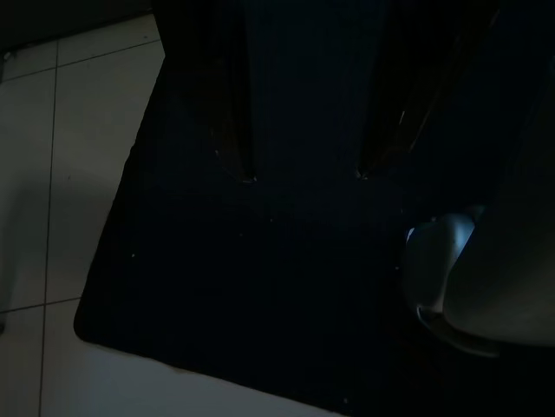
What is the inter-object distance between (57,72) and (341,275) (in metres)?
0.875

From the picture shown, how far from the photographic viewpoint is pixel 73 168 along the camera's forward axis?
793 millimetres

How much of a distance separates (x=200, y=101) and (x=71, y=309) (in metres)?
0.773

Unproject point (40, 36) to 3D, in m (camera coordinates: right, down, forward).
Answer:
(-0.617, -0.470, 0.889)

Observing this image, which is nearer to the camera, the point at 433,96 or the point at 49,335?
the point at 433,96

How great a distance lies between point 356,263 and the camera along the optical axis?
1.957 ft

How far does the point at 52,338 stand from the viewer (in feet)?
2.240

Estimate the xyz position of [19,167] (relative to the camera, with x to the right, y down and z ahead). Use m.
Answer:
(-0.623, -0.121, 0.827)

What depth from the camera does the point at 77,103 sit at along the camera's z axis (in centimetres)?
84.1

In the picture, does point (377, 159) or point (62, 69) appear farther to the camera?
point (62, 69)

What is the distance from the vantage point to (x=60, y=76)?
87.7 centimetres

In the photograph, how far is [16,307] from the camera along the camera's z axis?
71.6 cm

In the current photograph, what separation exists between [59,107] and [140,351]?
0.632 metres

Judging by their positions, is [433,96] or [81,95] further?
[81,95]

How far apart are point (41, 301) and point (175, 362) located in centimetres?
32.7

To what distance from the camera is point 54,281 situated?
0.715 metres

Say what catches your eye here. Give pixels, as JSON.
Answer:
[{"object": "black mat", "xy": [217, 287]}]

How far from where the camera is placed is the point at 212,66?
0.063 meters
